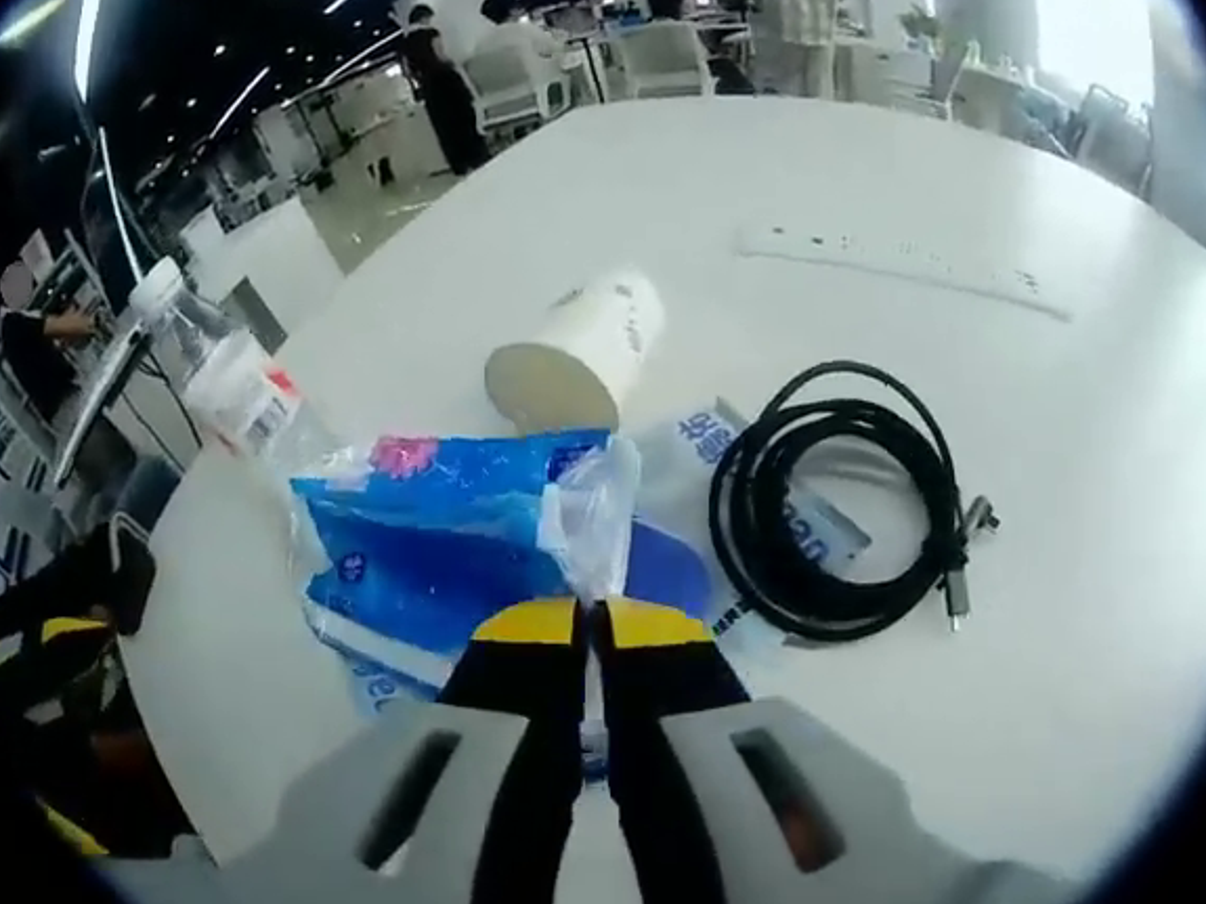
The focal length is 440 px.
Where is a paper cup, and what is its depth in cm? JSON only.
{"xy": [569, 376], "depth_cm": 17.8}
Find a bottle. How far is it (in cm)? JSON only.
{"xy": [238, 391], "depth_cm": 16.7}
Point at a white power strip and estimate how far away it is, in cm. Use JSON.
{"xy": [802, 244], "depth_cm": 29.1}
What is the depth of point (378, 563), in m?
0.14
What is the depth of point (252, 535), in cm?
23.7
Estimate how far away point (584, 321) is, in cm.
18.8
